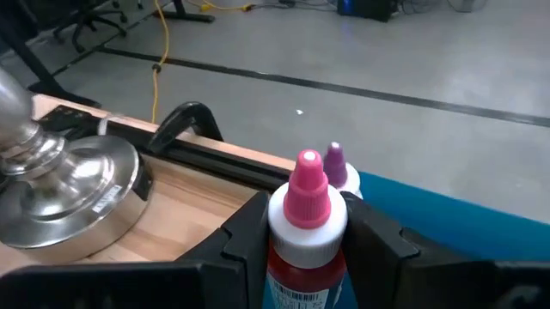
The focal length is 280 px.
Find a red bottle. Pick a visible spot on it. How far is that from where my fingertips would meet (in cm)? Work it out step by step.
Where the fingertips would meet: pixel (306, 202), depth ≈ 10.9 cm
Red bottle: pixel (306, 210), depth ≈ 8.0 cm
Ahead = object depth - fingertip depth = 8.0 - 10.9 = -2.9 cm
Right of the fingertips ≈ -0.3 cm
Down from the fingertips ≈ -0.3 cm
Distance = √(ahead² + right² + down²) = √((-2.9)² + (-0.3)² + (-0.3)²) = 2.9 cm
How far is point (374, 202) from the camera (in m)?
0.205
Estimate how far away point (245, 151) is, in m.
0.301
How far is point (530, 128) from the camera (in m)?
1.344
